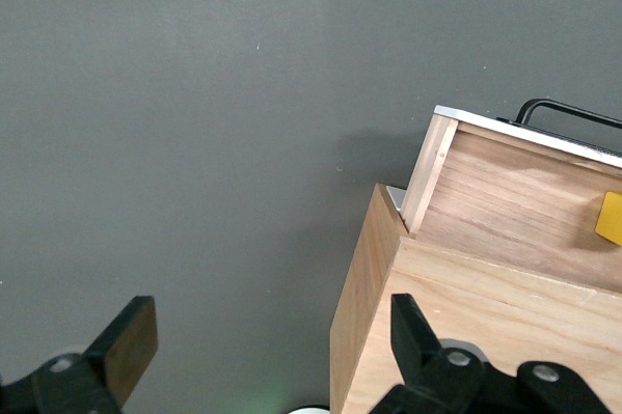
left or right to line up w/ the yellow block?
Answer: Right
What forward distance along the gripper's pointing direction separates the fingertips from the yellow block?
Answer: Approximately 263 millimetres
